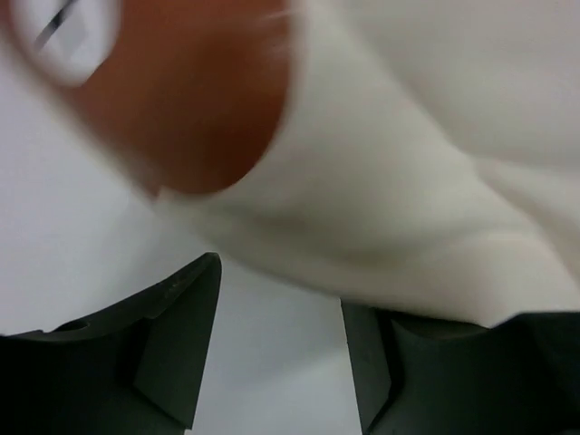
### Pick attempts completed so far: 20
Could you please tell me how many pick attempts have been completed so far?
20 pick attempts

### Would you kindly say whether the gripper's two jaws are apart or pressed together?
The two jaws are apart, with a clear gap between them.

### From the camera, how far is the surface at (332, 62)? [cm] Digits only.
14.8

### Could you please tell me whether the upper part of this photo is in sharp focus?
No, the upper part of the photo is quite blurry.

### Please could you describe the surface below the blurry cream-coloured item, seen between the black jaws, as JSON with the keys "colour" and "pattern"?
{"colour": "grey", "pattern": "plain"}

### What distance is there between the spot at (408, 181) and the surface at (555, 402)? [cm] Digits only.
13.0

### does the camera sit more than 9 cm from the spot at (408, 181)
yep

